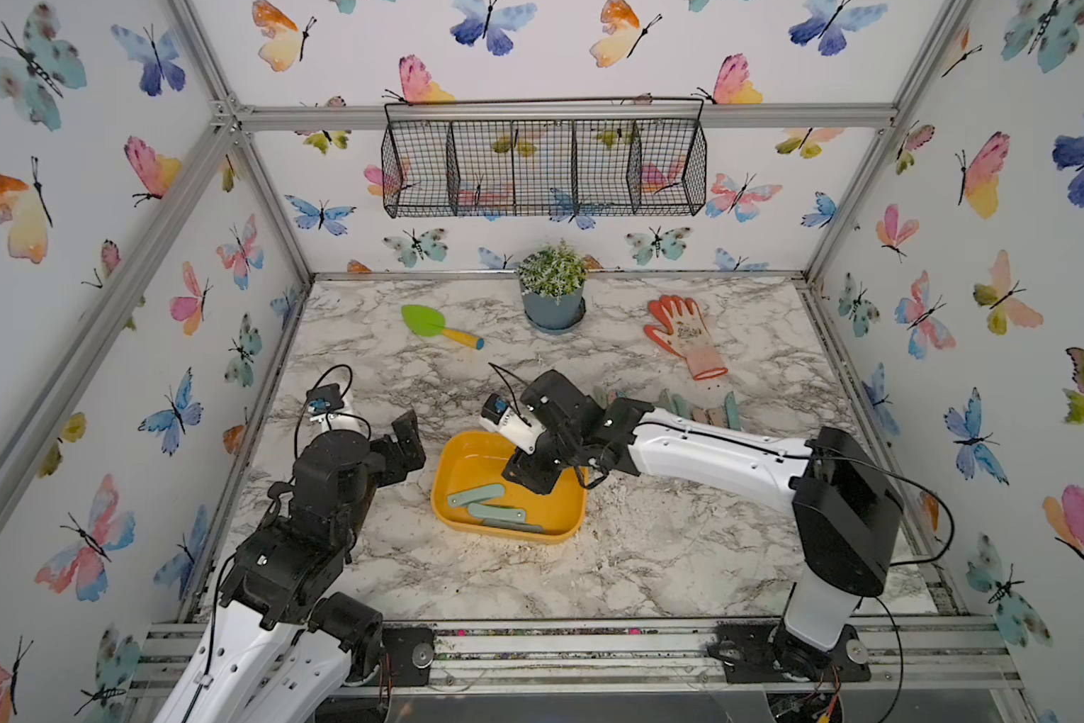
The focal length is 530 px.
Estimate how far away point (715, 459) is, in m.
0.54
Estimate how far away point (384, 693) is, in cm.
72.5
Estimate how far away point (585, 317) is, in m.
1.15
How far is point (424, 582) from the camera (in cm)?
82.1
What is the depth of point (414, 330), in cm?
113.2
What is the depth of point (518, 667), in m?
0.75
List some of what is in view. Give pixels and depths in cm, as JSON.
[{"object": "aluminium base rail", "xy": [628, 655], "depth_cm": 76.5}, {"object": "red and pink glove", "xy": [690, 338], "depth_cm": 110.3}, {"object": "green toy garden trowel", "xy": [421, 319], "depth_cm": 115.8}, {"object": "potted green plant", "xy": [555, 276], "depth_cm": 101.4}]
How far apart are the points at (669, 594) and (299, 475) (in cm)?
59.0
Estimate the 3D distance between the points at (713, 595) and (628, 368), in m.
0.43
